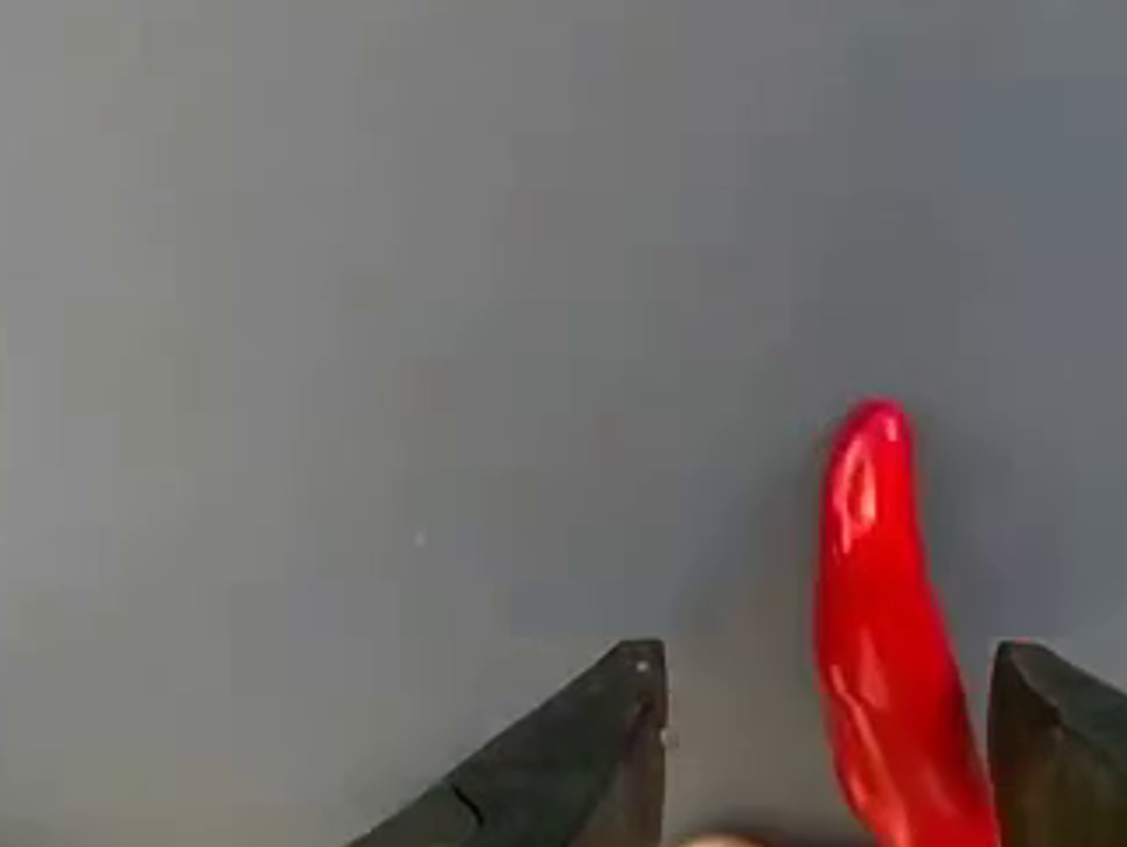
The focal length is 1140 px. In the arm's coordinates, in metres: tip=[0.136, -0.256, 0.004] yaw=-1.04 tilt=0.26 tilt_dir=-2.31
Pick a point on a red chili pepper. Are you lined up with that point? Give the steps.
Red chili pepper: at (901, 733)
Spot straight below the gripper: (780, 622)
Offset right in the image ≈ 0.009 m
Offset up in the image ≈ 0.000 m
Image right, in the arm's axes = (cos(yaw), sin(yaw)) = (cos(-1.04), sin(-1.04)) = (0.506, -0.862)
Image up, in the arm's axes = (-sin(yaw), cos(yaw)) = (0.862, 0.506)
Move = offset right × image right + offset up × image up = 0.009 × (0.506, -0.862) + 0.000 × (0.862, 0.506) = (0.005, -0.008) m
New position = tip + move = (0.136, -0.256) + (0.005, -0.008) = (0.141, -0.264) m
Distance to move = √(0.005² + (-0.008)²) = 0.009 m
Lined up (within 0.02 m)? 0.009 < 0.02, so yes
